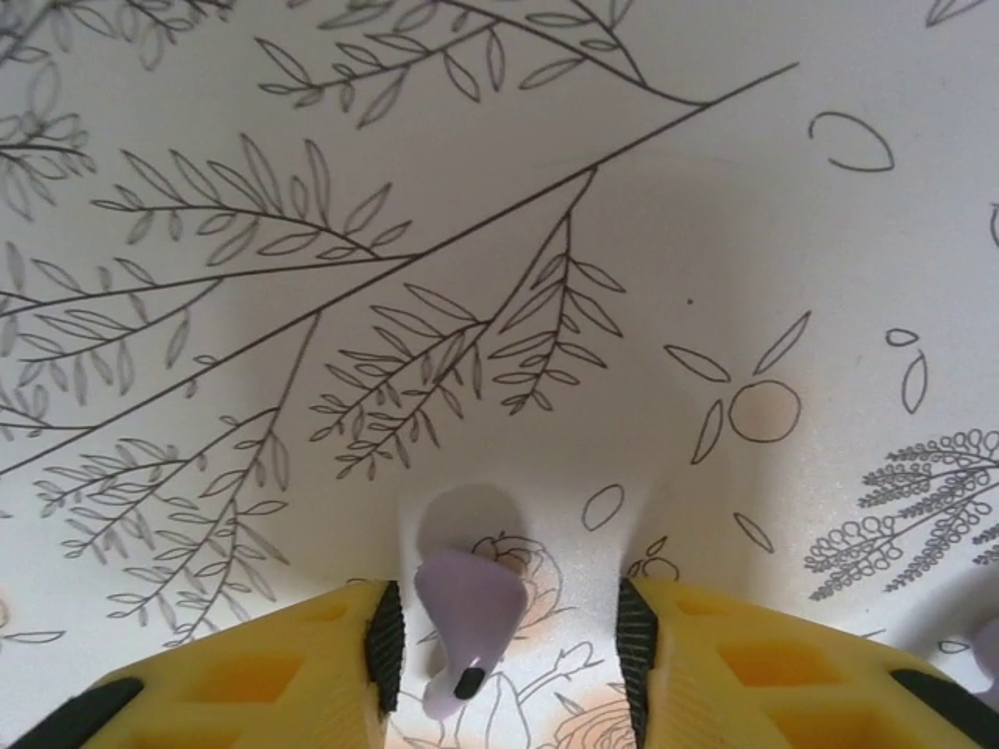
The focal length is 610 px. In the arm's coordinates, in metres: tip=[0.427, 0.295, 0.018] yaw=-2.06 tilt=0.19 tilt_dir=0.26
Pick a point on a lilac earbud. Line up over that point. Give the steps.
Lilac earbud: pixel (465, 617)
Going straight down, the gripper lands at: (511, 606)
Offset right in the image ≈ -0.005 m
Offset up in the image ≈ 0.005 m
Image right, in the arm's axes = (cos(yaw), sin(yaw)) = (cos(-2.06), sin(-2.06)) = (-0.470, -0.883)
Image up, in the arm's axes = (-sin(yaw), cos(yaw)) = (0.883, -0.470)
Move = offset right × image right + offset up × image up = -0.005 × (-0.470, -0.883) + 0.005 × (0.883, -0.470) = (0.007, 0.002) m
Goal = tip + move = (0.427, 0.295) + (0.007, 0.002) = (0.434, 0.297) m
Distance to move = √(0.007² + 0.002²) = 0.007 m
Lined up before the move (within 0.02 m)? 0.007 < 0.02, so yes
